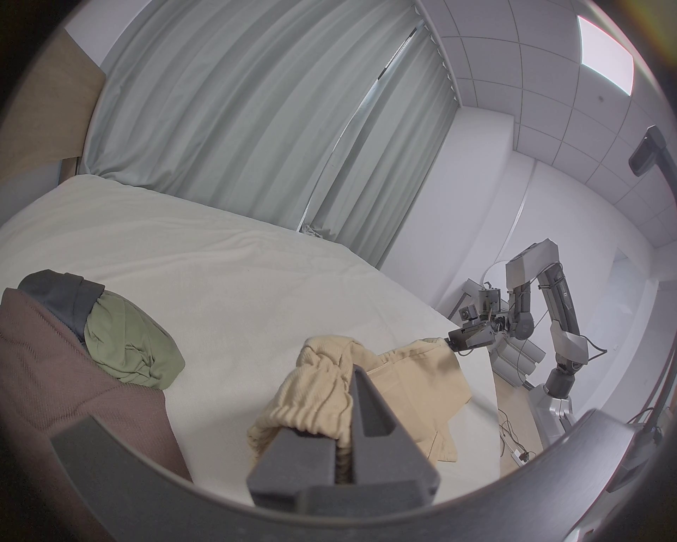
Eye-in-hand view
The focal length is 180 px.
How far is the spot at (x=372, y=212) to the spot at (x=304, y=240)? I need it in meters. No need to be exact.
about 0.94 meters
Need depth of the spot at (x=437, y=291) from the camera. I need it in meters. No need to be exact.
about 2.05 meters
camera to the spot at (x=450, y=257) distance pls
I need it in meters. No need to be exact.
about 1.97 meters
